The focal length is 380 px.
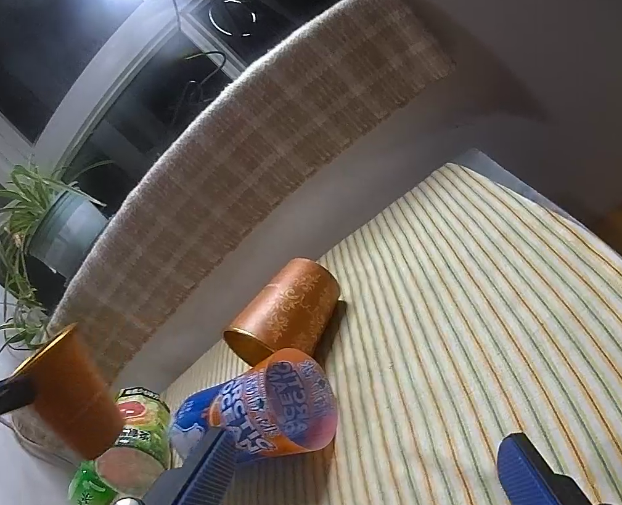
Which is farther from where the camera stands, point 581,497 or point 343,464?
point 343,464

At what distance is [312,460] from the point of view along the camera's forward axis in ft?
0.726

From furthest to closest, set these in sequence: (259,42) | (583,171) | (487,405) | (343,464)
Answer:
(259,42) > (583,171) > (343,464) > (487,405)

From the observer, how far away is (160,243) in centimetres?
41.8

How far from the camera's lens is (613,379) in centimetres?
12.5

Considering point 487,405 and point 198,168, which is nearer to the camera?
point 487,405

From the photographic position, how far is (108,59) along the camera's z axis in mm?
929

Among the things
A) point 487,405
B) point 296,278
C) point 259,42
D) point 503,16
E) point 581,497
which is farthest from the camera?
point 259,42

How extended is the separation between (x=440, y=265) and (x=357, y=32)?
0.244m

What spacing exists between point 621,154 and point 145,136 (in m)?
1.219

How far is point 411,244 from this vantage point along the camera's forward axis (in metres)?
0.307

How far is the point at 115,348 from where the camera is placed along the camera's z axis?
0.482 metres

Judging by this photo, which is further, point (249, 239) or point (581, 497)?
point (249, 239)

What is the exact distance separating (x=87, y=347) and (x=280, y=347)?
0.386 meters

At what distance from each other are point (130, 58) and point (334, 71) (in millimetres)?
924

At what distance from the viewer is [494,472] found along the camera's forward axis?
13.7cm

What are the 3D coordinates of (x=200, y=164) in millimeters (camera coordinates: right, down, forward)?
(-117, -95, 382)

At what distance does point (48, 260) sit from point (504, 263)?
652 millimetres

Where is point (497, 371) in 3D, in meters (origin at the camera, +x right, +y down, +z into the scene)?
(0.098, 0.060, 0.174)

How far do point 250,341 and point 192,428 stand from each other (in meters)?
0.079

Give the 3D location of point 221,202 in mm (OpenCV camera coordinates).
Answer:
(-98, -57, 405)

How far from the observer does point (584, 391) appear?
13.2cm

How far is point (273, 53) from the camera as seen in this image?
1.121 ft
